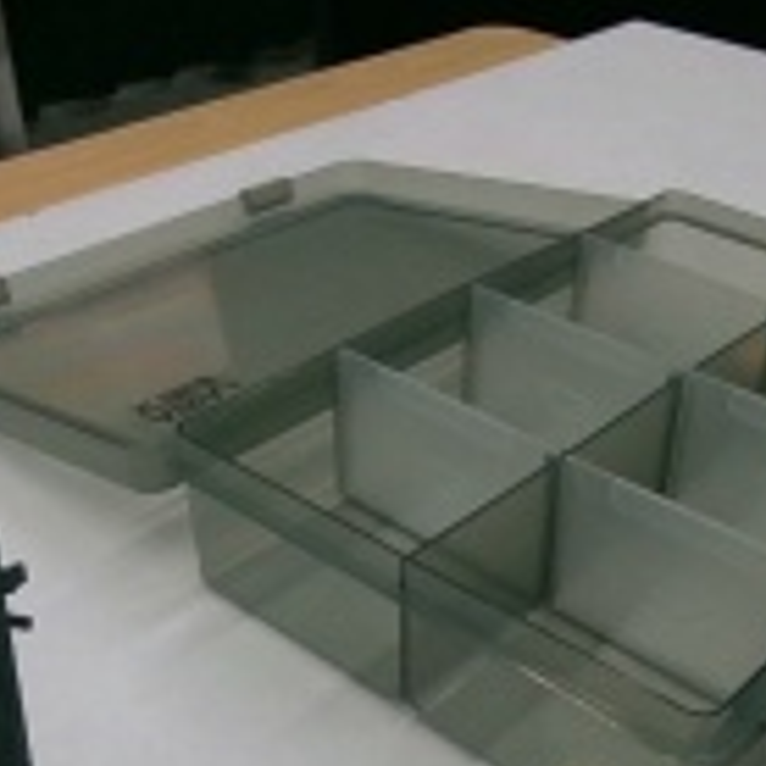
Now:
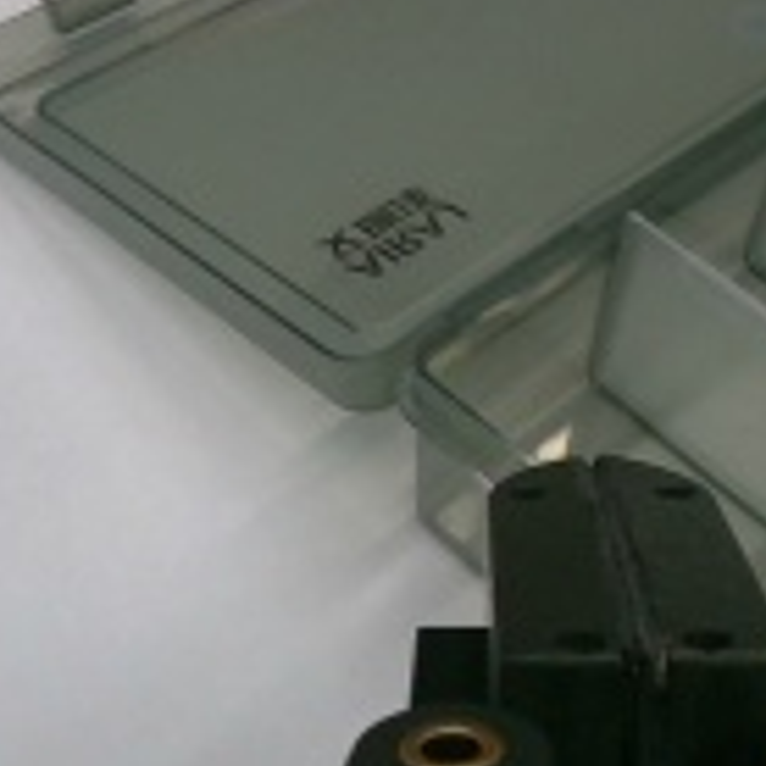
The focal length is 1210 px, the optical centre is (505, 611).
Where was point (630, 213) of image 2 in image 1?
[342, 349]
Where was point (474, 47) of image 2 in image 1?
[267, 317]
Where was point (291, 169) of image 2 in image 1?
[120, 387]
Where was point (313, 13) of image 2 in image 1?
[147, 305]
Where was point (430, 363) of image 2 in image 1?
[188, 431]
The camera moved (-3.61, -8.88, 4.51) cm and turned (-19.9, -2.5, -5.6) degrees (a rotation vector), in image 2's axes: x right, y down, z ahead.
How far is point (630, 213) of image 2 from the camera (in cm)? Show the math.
Match in image 1: (342, 349)
Lens distortion: small
Corrected for the turn = (342, 349) rotated by (19.9, 2.5, 5.6) degrees = (428, -161)
Parallax in y = -161 - 213 = -374 px
Pixels from centre = -161 - 611 = -772 px
Depth = (focal length × move down - pixels from centre × move ahead) / parallax = (1210 × (-8.88) - (-772) × 4.51) / (-374) = (-10744.8 - (-3481.72)) / (-374) = -7263.08 / (-374) = 19.4 cm
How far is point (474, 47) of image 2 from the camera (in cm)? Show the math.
Match in image 1: (267, 317)
Lens distortion: small
Corrected for the turn = (267, 317) rotated by (19.9, 2.5, 5.6) degrees = (344, -211)
Parallax in y = -211 - 47 = -258 px
Pixels from centre = -211 - 611 = -822 px
Depth = (focal length × move down - pixels from centre × move ahead) / parallax = (1210 × (-8.88) - (-822) × 4.51) / (-258) = (-10744.8 - (-3707.22)) / (-258) = -7037.58 / (-258) = 27.3 cm
